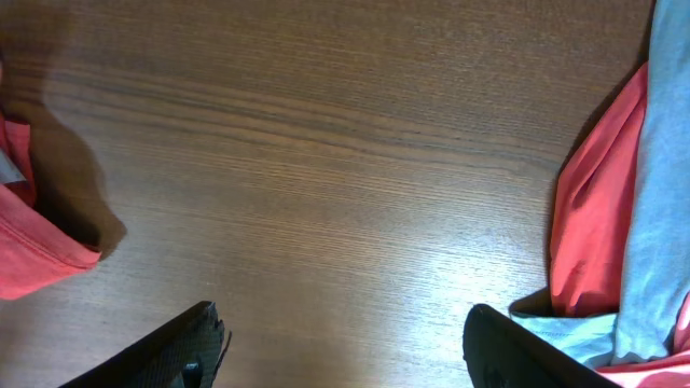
> How far ahead along the tool axis is the fabric seen at [44, 257] from the TCP?
(1) 0.291 metres
(2) 0.153 metres
(2) 0.153 metres
> Sideways distance, fingertips to the fabric seen at [44, 257]?
(1) 0.235 metres to the left
(2) 0.235 metres to the right
(1) 0.235 metres to the left
